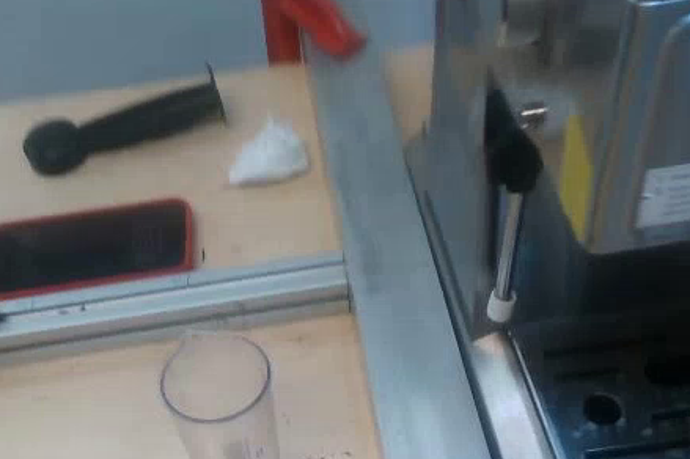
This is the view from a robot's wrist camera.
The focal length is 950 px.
How far should the jaws open to grab the white tissue? [cm] No need to be exact. Number only.
Answer:
5
The white tissue at (x=271, y=154) to the red-cased phone at (x=87, y=249), how far? [cm] No need to be exact. Number only.
Answer:
15
Which would the camera see as farther away: the espresso machine or the red-cased phone?
Answer:
red-cased phone
How far away from the viewer does the white tissue sit? [cm] No need to be exact. Number only.
Answer:
69
